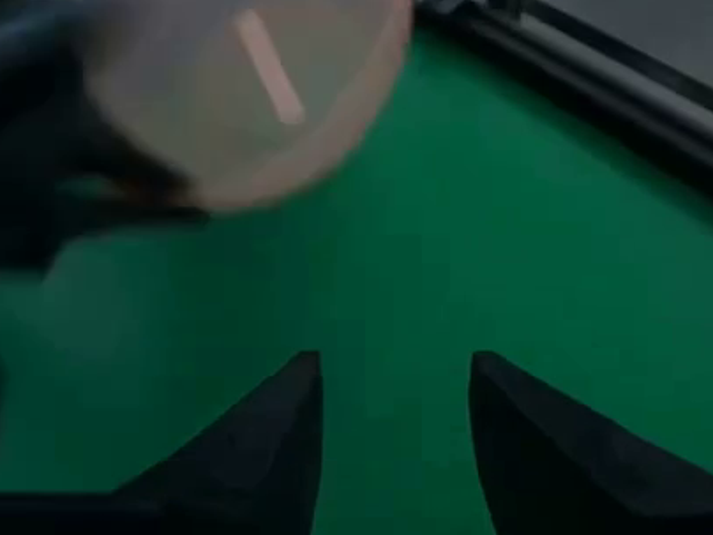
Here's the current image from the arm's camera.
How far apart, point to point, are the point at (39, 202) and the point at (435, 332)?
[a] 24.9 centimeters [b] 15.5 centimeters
b
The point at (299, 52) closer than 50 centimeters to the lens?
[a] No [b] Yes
b
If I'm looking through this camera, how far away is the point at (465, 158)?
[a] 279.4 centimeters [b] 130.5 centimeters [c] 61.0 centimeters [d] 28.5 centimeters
d
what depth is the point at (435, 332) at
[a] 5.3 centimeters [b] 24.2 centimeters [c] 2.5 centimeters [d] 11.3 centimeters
b
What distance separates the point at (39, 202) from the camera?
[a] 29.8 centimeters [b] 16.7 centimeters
b
